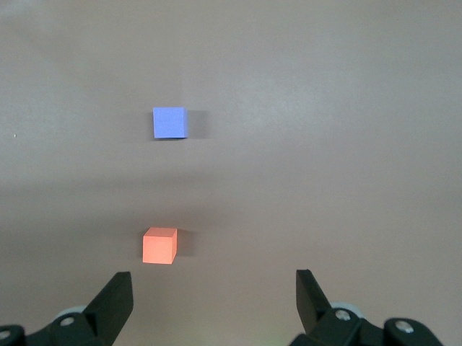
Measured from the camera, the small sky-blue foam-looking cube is 551 mm away.
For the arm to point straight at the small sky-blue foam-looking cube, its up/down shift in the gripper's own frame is 122 mm up.
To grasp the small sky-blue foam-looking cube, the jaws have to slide left.
